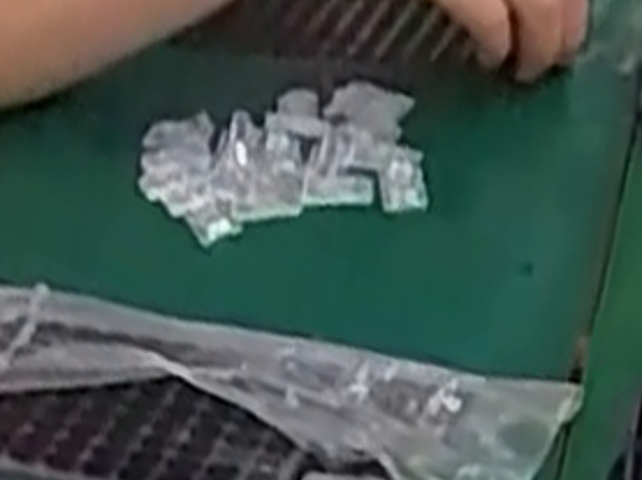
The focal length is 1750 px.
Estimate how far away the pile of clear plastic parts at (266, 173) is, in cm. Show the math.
Edges: (144, 196), (421, 151)
Physical size ≈ 10.8 cm
Apparent size = √((421 - 144)² + (196 - 151)²) = 281 px
Distance = focal length · physical size / apparent size = 1750 · 10.8 / 281 = 67.3 cm
